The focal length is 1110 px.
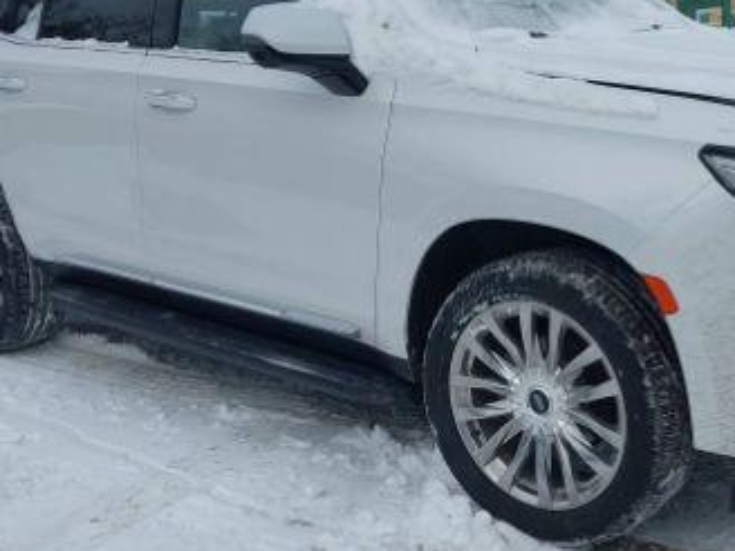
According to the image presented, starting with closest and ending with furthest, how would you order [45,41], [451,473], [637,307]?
[637,307] → [451,473] → [45,41]

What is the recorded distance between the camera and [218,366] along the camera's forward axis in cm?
501

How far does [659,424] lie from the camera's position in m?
2.95

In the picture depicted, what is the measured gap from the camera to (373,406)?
13.6 feet

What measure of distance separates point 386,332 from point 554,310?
67 centimetres

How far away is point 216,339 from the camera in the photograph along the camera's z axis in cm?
417

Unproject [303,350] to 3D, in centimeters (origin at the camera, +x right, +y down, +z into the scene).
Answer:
(-22, 26, 391)

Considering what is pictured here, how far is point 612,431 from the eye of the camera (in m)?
3.07

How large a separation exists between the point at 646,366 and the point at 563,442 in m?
0.39

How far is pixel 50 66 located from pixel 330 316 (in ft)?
5.79

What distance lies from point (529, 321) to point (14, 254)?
9.12 ft

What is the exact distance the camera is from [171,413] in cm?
452

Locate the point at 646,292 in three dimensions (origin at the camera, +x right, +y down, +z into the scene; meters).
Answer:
(0.76, 0.05, 2.98)

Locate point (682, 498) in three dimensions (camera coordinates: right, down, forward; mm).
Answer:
(1041, 738, 3612)

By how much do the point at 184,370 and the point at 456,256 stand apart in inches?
76.2

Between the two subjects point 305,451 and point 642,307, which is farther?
point 305,451

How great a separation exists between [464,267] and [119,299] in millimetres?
1758

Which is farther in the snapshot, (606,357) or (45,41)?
(45,41)

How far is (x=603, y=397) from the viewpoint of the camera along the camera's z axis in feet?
10.1

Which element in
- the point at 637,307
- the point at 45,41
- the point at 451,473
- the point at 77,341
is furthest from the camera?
the point at 77,341

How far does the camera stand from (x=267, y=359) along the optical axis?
3.93 meters

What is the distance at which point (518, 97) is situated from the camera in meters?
3.11

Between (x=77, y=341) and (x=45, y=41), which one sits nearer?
(x=45, y=41)
